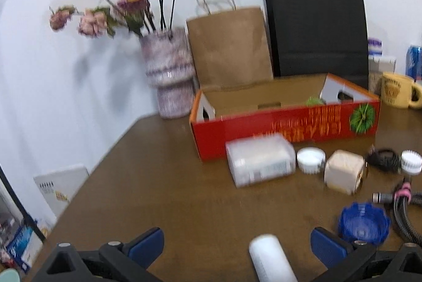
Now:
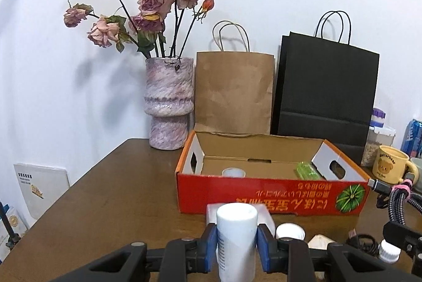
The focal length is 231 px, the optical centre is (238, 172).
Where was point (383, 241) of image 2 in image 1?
[404, 152]
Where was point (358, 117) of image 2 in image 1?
[355, 48]
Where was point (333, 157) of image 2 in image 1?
[339, 88]
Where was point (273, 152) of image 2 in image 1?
[280, 95]
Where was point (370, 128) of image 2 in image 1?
[370, 58]
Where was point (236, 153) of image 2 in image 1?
[245, 103]
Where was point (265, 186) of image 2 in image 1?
[277, 118]
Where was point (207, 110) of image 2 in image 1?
[209, 72]
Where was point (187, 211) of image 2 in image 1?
[208, 158]
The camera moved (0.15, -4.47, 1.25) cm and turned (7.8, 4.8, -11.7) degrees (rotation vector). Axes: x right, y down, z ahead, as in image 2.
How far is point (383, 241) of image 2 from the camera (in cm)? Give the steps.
Match in image 1: (404, 152)
Lens distortion: too large to triangulate
Estimated depth ≈ 29.0 cm
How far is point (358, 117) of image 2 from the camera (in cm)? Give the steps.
Match in image 1: (355, 48)
Lens distortion: too large to triangulate
Estimated depth ≈ 53.3 cm
